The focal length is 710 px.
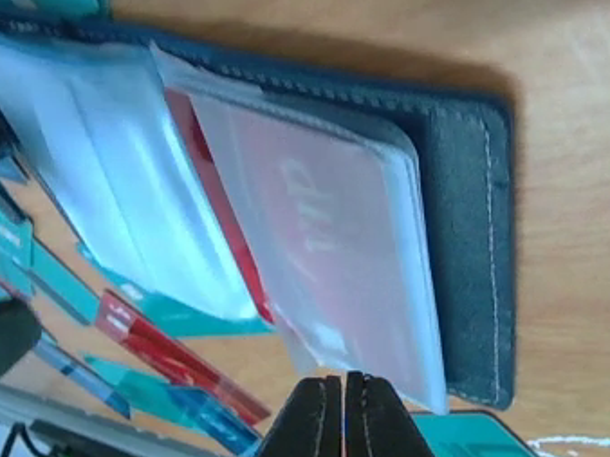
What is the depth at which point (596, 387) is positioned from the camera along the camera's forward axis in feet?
0.527

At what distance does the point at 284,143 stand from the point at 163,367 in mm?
225

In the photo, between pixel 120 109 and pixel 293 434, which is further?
pixel 120 109

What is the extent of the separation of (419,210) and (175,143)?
0.199 feet

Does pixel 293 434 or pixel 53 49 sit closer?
pixel 293 434

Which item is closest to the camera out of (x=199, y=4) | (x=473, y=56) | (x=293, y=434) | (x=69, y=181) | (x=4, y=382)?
(x=293, y=434)

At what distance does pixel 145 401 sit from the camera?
40.5 cm

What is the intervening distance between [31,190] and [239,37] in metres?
0.150

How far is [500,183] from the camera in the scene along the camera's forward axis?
12.2 cm

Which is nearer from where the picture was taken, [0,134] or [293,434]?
[293,434]

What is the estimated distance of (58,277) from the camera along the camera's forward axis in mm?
320

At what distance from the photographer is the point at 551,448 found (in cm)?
19.3

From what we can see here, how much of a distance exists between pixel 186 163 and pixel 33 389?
48.7 centimetres

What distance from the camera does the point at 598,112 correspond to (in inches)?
4.11

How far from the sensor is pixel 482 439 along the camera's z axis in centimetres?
20.9

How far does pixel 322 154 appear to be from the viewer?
129 millimetres

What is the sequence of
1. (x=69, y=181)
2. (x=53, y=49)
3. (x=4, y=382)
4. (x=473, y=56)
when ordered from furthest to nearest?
(x=4, y=382)
(x=69, y=181)
(x=53, y=49)
(x=473, y=56)

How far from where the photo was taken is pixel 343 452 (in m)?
0.079

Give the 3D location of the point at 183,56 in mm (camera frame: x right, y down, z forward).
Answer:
(-25, -35, 142)

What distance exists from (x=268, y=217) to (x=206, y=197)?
0.83 inches

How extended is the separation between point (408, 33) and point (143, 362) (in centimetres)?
26.9

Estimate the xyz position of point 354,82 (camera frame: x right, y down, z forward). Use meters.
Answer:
(0.009, -0.026, 0.122)

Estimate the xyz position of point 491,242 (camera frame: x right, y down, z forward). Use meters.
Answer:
(0.036, 0.003, 0.136)
